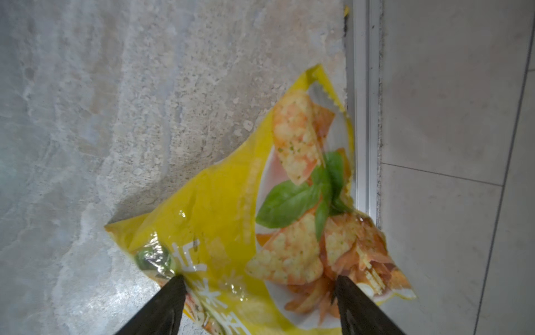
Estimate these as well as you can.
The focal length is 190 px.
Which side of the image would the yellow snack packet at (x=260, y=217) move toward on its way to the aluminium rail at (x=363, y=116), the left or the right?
Right
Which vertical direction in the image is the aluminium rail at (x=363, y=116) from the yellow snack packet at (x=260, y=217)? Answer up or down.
Up
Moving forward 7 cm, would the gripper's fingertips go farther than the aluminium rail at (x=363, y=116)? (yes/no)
No
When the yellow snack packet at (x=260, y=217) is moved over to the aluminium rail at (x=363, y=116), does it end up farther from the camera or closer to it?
Farther
